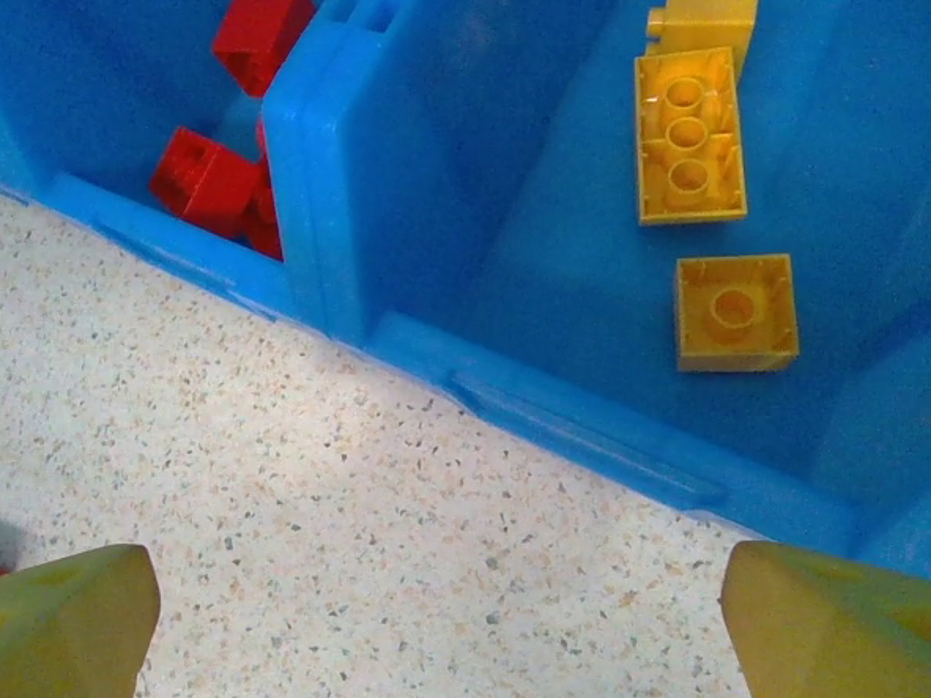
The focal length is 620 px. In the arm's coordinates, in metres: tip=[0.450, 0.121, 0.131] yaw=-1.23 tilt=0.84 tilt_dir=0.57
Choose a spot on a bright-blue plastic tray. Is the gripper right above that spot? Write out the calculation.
Bright-blue plastic tray: at (449, 104)
Going straight down, the gripper lands at: (527, 574)
Offset right in the image ≈ -0.005 m
Offset up in the image ≈ 0.121 m
Image right, in the arm's axes = (cos(yaw), sin(yaw)) = (cos(-1.23), sin(-1.23)) = (0.334, -0.942)
Image up, in the arm's axes = (-sin(yaw), cos(yaw)) = (0.942, 0.334)
Move = offset right × image right + offset up × image up = -0.005 × (0.334, -0.942) + 0.121 × (0.942, 0.334) = (0.112, 0.045) m
New position = tip + move = (0.450, 0.121) + (0.112, 0.045) = (0.562, 0.166) m
Distance to move = √(0.112² + 0.045²) = 0.121 m
Lined up (within 0.02 m)? 0.121 ≥ 0.02, so no
